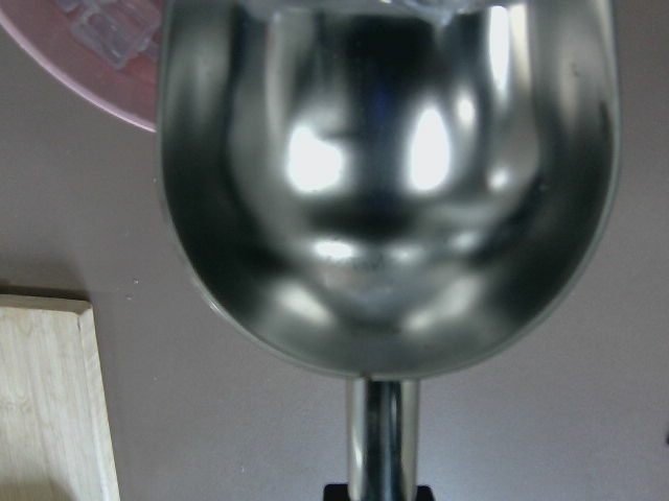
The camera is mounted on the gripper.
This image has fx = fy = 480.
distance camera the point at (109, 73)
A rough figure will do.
approx. 179 mm

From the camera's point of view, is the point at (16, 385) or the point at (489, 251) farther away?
the point at (16, 385)

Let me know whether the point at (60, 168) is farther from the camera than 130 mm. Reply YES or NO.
YES

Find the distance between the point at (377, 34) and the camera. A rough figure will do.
approx. 153 mm

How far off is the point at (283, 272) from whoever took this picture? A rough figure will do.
approx. 147 mm

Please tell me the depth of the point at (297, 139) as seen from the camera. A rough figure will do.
approx. 152 mm

